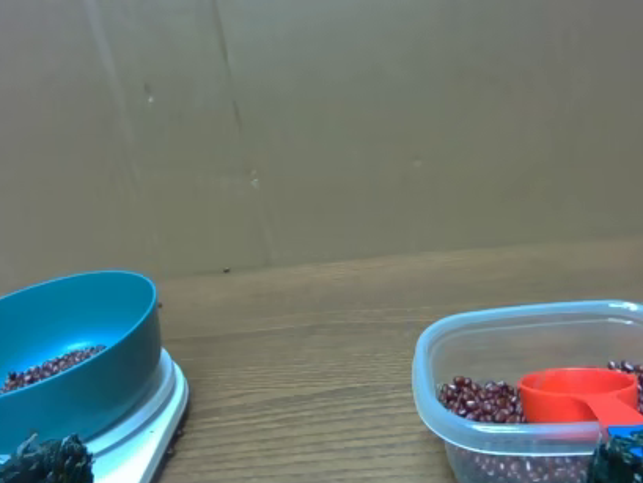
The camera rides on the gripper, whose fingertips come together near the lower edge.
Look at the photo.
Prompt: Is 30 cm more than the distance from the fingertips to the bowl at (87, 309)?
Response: no

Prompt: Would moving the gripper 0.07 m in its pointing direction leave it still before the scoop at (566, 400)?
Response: yes

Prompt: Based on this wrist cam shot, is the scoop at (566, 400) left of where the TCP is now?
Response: no

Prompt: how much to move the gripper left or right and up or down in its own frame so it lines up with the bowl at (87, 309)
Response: left 21.6 cm, then down 12.9 cm

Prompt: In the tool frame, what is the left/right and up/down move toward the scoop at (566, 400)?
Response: right 11.9 cm, then down 9.9 cm

